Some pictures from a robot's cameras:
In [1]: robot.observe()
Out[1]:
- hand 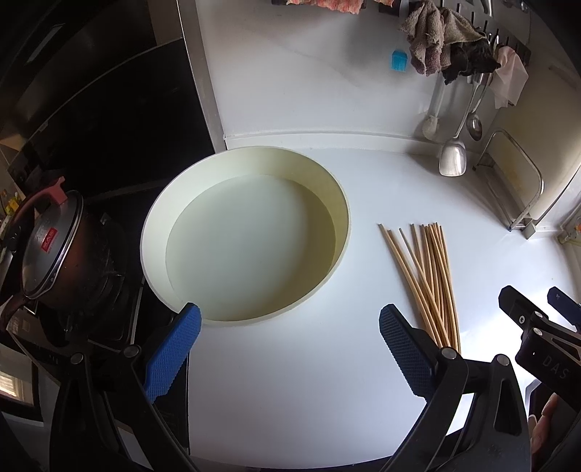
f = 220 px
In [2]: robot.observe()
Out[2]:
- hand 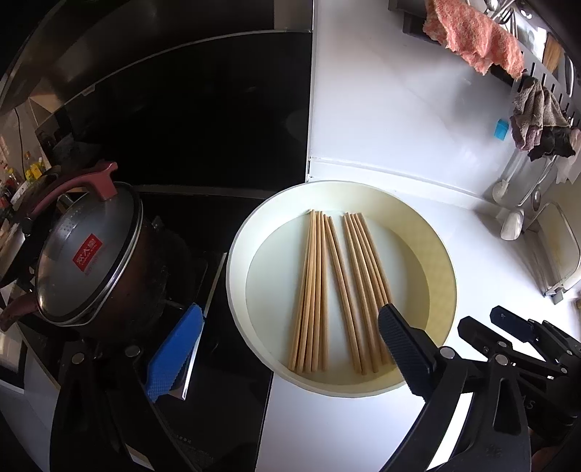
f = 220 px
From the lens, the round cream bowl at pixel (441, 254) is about 25.0 centimetres away.
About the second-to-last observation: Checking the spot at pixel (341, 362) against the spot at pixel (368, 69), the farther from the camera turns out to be the spot at pixel (368, 69).
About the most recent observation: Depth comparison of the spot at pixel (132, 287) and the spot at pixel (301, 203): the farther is the spot at pixel (301, 203).
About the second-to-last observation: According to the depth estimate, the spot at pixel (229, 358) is 24.7 centimetres from the camera.
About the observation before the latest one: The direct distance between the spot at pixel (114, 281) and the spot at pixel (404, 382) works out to 45.7 centimetres.
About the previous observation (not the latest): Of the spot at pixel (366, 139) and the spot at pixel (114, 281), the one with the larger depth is the spot at pixel (366, 139).
